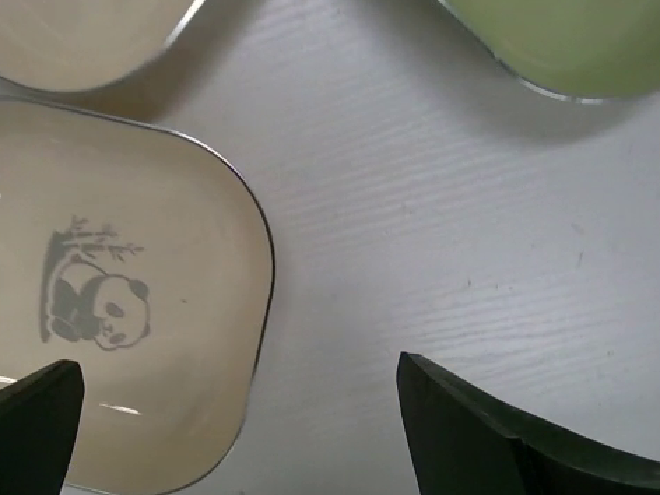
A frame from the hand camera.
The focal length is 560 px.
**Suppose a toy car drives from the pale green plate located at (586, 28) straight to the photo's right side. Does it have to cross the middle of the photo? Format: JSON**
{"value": "no"}

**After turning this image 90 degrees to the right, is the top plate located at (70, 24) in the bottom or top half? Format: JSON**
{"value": "top"}

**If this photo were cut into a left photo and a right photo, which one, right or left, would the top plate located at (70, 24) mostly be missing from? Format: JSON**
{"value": "right"}

